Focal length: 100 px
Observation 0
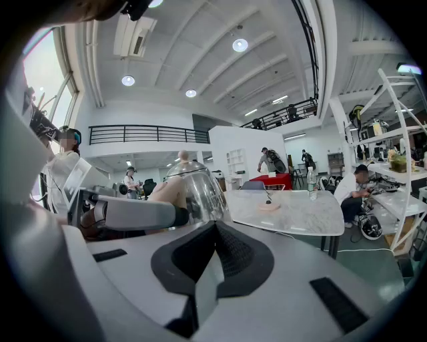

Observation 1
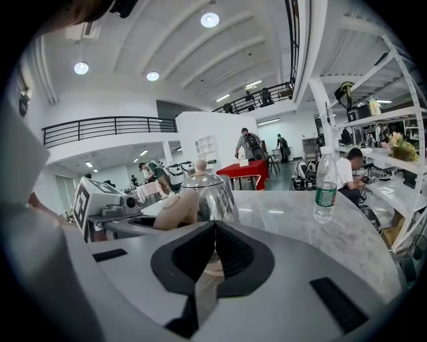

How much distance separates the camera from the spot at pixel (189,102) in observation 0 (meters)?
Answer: It's about 5.25 m away.
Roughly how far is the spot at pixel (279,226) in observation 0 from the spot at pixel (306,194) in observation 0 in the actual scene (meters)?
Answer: Best guess: 0.52 m.
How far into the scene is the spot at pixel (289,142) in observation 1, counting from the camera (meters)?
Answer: Somewhere near 4.16 m.
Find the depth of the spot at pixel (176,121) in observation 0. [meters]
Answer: 4.76 m.
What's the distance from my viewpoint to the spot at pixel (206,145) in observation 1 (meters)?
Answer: Its depth is about 4.00 m.
